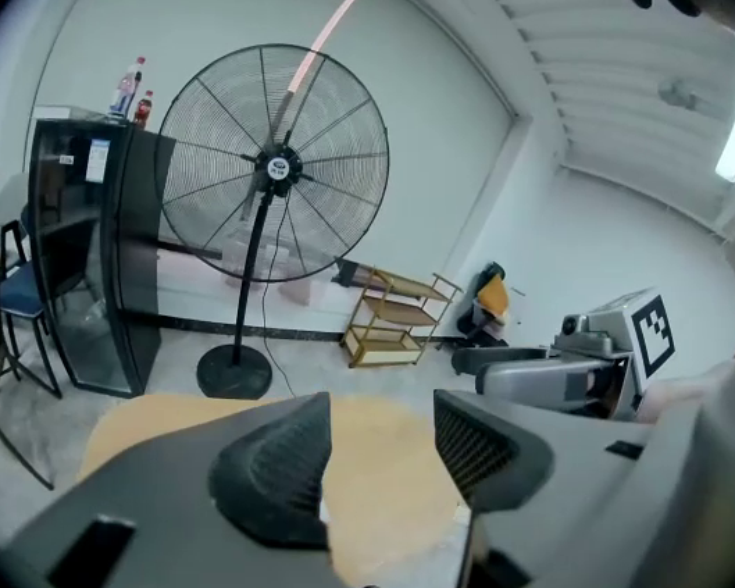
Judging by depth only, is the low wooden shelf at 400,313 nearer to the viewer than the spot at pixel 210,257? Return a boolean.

False

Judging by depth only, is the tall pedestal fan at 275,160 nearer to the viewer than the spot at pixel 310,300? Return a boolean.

True

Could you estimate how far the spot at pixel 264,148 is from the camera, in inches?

Around 21.2 inches.

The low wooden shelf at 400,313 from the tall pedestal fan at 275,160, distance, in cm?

Around 125.1 centimeters.

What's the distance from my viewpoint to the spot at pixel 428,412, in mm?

Around 1357 millimeters.

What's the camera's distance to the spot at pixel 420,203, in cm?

Around 150.0 centimeters.

